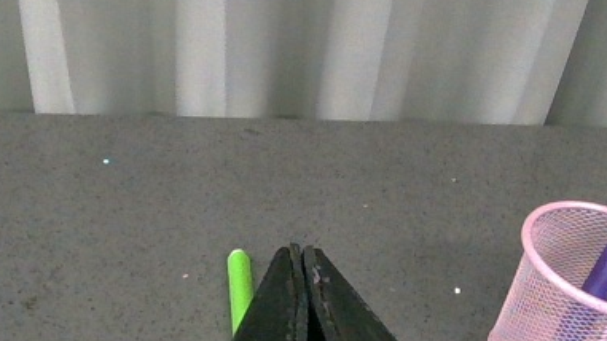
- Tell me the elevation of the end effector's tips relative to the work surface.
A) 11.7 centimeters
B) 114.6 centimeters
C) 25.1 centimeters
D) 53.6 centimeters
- C) 25.1 centimeters
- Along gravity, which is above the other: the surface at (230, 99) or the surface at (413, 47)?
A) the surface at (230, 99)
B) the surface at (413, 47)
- B) the surface at (413, 47)
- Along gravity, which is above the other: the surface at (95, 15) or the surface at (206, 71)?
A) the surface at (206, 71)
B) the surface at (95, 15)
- B) the surface at (95, 15)
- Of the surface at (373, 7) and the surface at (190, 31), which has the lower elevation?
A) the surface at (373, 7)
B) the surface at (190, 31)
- B) the surface at (190, 31)
